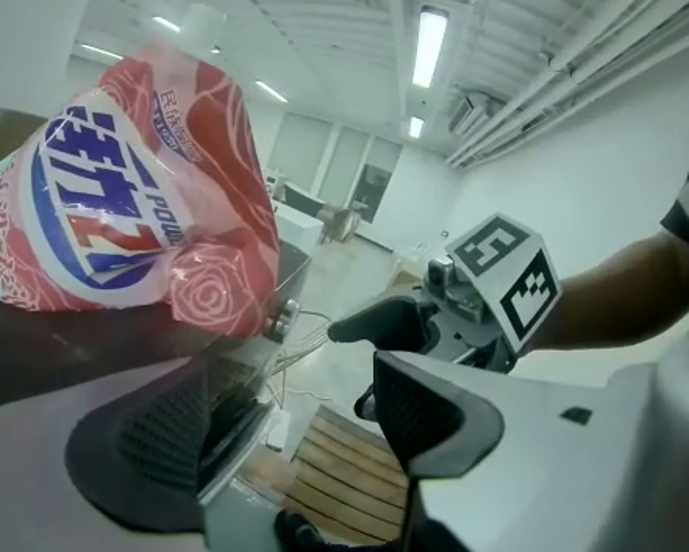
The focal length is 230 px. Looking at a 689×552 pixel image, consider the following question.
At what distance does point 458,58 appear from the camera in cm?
163.0

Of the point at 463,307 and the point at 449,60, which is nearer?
the point at 463,307

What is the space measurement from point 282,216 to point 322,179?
2510 millimetres

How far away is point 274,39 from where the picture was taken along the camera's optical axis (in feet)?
6.771

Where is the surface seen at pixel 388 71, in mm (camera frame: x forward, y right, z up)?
(2314, 667, 2469)

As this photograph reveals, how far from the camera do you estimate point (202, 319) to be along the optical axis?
0.435ft

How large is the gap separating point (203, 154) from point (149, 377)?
4.39 inches

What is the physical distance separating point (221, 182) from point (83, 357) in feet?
0.446

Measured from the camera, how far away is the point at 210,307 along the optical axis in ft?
0.450

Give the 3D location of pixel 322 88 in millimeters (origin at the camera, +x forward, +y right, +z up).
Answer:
(3362, -243, 3261)

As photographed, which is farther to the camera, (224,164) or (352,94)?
(352,94)

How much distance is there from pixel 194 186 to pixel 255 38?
149.39 inches

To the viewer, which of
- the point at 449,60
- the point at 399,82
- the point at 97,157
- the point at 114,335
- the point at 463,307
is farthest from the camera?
the point at 399,82

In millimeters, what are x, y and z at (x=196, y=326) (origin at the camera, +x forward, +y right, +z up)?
(130, -92, -35)

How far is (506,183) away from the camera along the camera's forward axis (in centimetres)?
245.0

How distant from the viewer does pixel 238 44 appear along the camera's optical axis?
223.0cm

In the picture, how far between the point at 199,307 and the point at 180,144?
0.102m

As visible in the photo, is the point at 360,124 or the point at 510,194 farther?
the point at 360,124

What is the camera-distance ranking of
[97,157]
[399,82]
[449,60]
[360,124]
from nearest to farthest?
[97,157], [449,60], [399,82], [360,124]

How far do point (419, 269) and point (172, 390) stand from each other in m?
2.850

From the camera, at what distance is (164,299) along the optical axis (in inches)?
5.27

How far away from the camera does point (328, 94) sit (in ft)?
11.800

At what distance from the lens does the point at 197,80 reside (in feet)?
0.247
